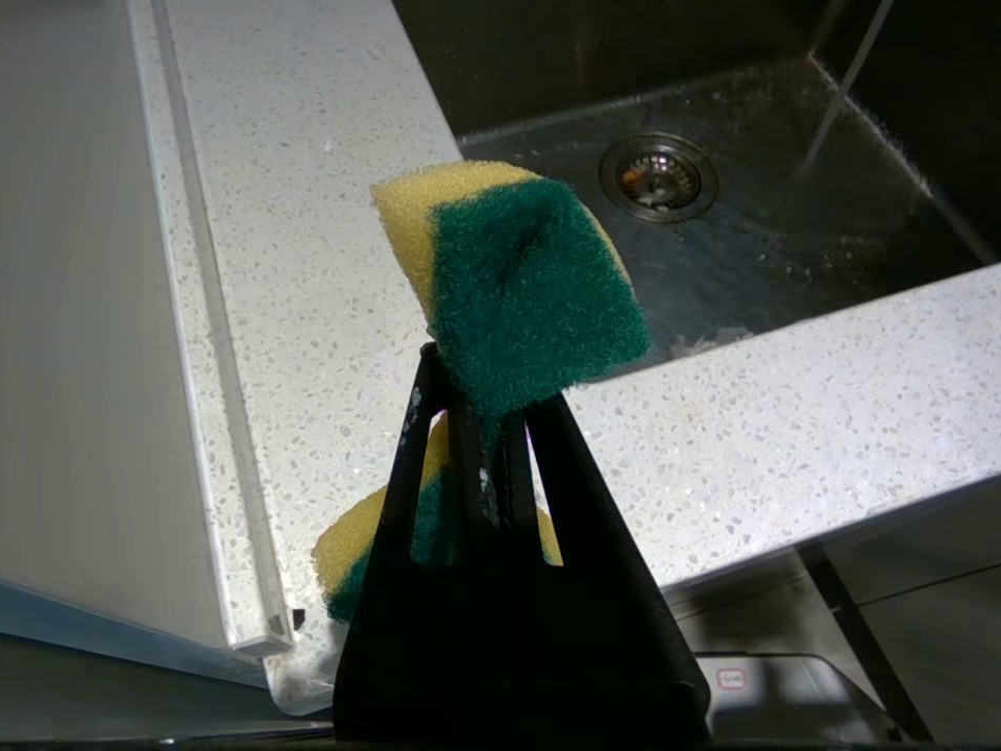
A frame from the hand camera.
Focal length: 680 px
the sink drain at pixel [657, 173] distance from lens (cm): 70
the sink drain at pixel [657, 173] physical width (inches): 5
